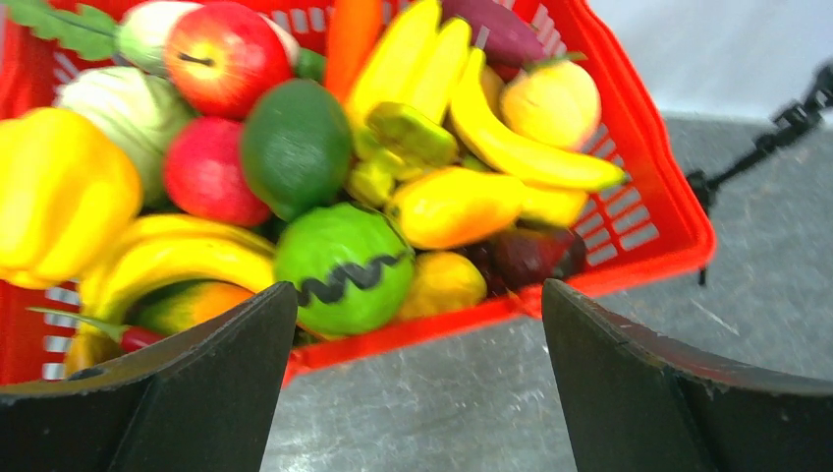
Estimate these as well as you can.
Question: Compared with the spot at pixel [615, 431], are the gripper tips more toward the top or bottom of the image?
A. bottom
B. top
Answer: B

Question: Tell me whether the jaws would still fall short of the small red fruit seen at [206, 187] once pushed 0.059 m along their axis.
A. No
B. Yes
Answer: B

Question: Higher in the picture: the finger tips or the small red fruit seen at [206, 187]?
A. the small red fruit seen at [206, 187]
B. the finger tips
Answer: A

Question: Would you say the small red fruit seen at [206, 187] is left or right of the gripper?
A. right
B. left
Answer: B

